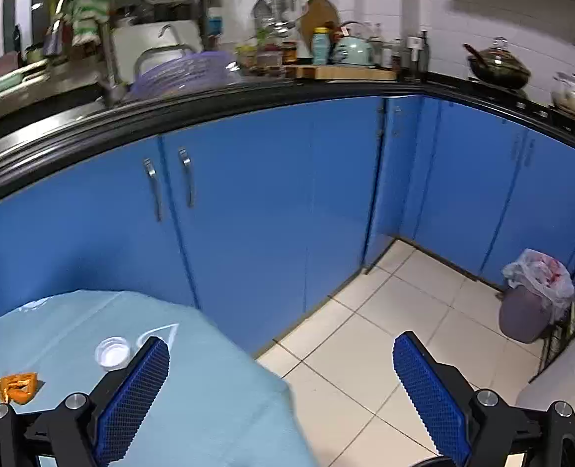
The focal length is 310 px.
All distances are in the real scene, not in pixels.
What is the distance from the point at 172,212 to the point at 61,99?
0.583 m

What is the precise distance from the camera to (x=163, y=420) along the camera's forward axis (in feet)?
0.698

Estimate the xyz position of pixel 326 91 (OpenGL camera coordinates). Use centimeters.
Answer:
(9.4, 33.7, -66.3)

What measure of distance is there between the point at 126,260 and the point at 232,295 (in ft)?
0.987

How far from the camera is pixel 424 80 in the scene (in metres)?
1.411

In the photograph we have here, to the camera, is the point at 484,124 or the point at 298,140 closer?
the point at 298,140

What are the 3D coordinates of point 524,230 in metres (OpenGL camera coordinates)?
(0.955, 0.032, -0.964)

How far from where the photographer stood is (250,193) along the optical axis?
624 millimetres

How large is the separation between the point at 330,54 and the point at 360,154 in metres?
0.691

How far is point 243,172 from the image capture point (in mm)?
587

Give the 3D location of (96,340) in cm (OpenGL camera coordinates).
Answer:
(-21.7, -11.8, -28.1)

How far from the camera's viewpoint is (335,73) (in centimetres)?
69.0

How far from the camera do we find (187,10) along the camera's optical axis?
78.9 centimetres

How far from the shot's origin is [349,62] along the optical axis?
115.8 cm

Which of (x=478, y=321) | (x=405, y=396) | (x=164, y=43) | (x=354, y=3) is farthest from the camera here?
(x=354, y=3)

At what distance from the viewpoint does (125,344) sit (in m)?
0.270

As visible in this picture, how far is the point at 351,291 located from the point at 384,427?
572 millimetres

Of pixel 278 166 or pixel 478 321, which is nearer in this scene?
pixel 278 166

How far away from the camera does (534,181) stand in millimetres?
866

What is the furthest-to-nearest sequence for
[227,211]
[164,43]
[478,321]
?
[478,321] → [164,43] → [227,211]

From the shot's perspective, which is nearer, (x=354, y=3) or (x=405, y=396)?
(x=405, y=396)

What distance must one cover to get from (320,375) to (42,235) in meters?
0.825

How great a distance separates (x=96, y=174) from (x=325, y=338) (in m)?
0.862
